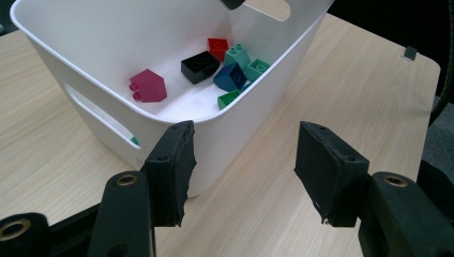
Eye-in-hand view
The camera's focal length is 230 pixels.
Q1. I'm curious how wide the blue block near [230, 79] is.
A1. 1.5 in

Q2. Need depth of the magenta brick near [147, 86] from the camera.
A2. 11.3 in

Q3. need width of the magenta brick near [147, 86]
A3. 1.6 in

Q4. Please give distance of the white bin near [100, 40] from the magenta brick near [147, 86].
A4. 2.7 in

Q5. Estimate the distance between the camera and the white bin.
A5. 9.5 in

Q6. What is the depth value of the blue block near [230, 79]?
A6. 12.5 in

